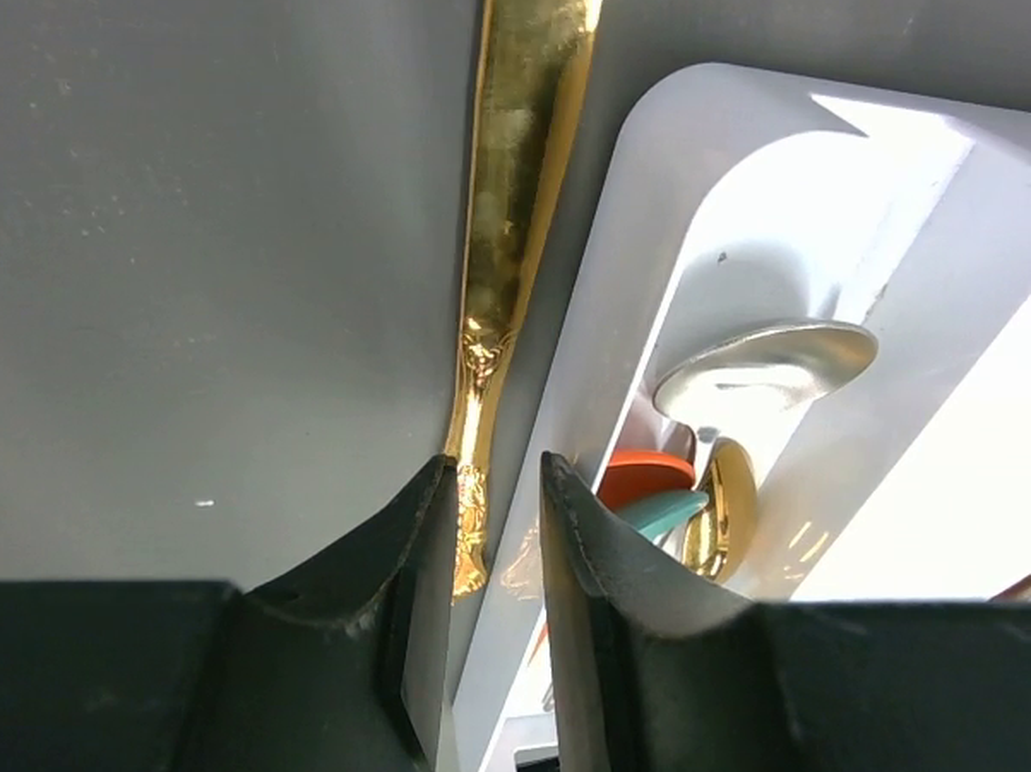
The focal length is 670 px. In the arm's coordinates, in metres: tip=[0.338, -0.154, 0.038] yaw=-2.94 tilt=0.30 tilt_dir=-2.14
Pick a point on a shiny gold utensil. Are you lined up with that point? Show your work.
Shiny gold utensil: pixel (538, 14)
Going straight down, the gripper lands at: (478, 411)
Error right in the picture ≈ 0.013 m
Error up in the picture ≈ 0.087 m
Picture right, in the arm's axes = (cos(yaw), sin(yaw)) = (cos(-2.94), sin(-2.94)) = (-0.980, -0.200)
Picture up, in the arm's axes = (-sin(yaw), cos(yaw)) = (0.200, -0.980)
Move = error right × picture right + error up × picture up = 0.013 × (-0.980, -0.200) + 0.087 × (0.200, -0.980) = (0.005, -0.088) m
New position = tip + move = (0.338, -0.154) + (0.005, -0.088) = (0.343, -0.242) m
Distance to move = √(0.005² + (-0.088)²) = 0.088 m
Lined up (within 0.02 m)? 0.088 ≥ 0.02, so no
